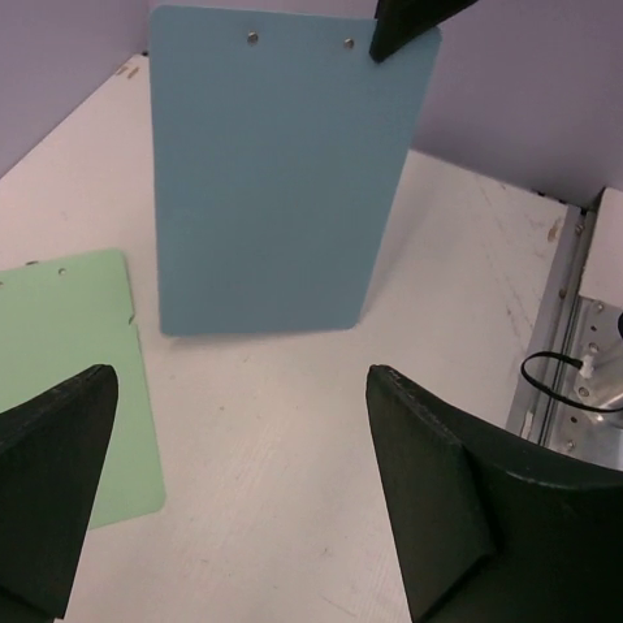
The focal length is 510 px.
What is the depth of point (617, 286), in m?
0.604
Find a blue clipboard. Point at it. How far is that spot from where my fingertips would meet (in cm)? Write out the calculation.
Where the fingertips would meet: pixel (239, 375), depth: about 14.9 cm
Blue clipboard: pixel (284, 130), depth: about 39.0 cm
Forward = object depth - fingertip depth = 39.0 - 14.9 = 24.1 cm
Right of the fingertips: about 2.4 cm
Down from the fingertips: about -16.1 cm
Total distance = sqrt(forward^2 + right^2 + down^2) = sqrt(24.1^2 + 2.4^2 + (-16.1)^2) = 29.1 cm
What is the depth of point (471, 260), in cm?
62.7
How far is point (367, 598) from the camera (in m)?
0.442
